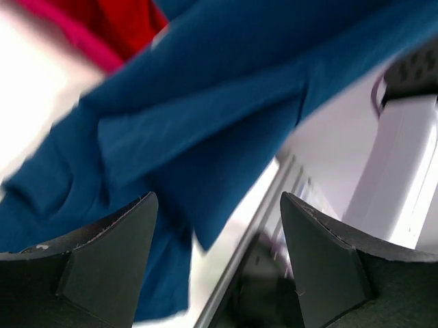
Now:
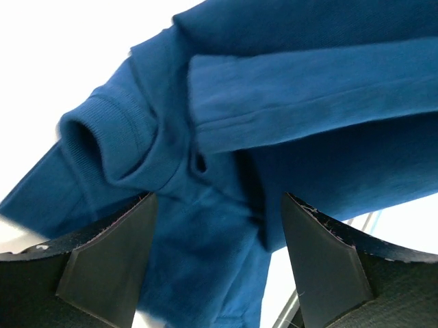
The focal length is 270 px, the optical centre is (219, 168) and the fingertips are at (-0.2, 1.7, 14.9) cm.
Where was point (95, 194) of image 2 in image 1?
[36, 230]
